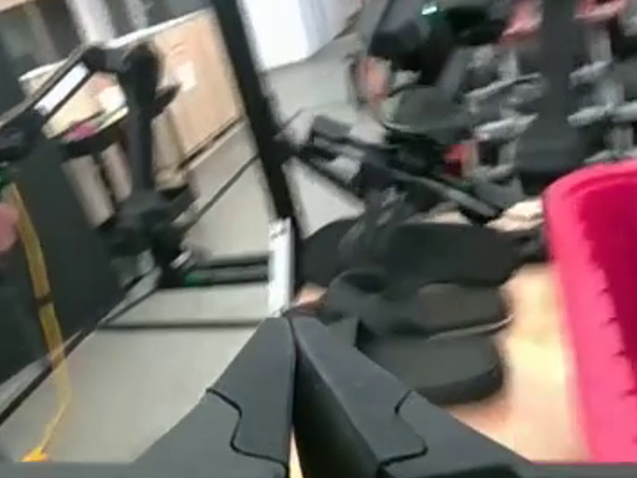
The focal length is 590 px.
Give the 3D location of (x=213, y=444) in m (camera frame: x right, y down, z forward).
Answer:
(-0.011, 0.021, 0.059)

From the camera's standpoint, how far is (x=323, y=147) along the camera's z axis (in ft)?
1.814

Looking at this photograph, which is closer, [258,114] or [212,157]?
[258,114]

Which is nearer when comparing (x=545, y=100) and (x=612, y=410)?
(x=612, y=410)

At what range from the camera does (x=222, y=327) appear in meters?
2.571

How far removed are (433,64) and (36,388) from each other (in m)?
2.493

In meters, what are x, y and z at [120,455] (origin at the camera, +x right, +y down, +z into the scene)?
(-0.685, 0.749, 1.925)

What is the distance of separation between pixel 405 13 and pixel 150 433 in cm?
186.2

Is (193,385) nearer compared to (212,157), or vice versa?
(193,385)

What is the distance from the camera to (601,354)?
13.79 inches

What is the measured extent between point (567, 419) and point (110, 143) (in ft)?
9.011

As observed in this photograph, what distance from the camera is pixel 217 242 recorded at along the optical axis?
331.9cm

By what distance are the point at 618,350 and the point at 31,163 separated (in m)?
2.637

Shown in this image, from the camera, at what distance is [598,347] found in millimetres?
356

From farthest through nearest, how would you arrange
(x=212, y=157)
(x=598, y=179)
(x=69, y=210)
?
1. (x=212, y=157)
2. (x=69, y=210)
3. (x=598, y=179)

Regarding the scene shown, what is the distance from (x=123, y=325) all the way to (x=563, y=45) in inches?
98.90

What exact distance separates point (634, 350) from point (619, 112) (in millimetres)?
1933

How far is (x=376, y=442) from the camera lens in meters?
0.063

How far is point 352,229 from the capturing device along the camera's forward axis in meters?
0.809

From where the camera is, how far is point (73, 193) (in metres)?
2.706

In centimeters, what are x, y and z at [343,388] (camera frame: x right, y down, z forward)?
(0.3, 1.9, 7.5)

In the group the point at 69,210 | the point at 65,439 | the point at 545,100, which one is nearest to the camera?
the point at 545,100

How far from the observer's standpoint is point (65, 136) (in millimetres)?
2828
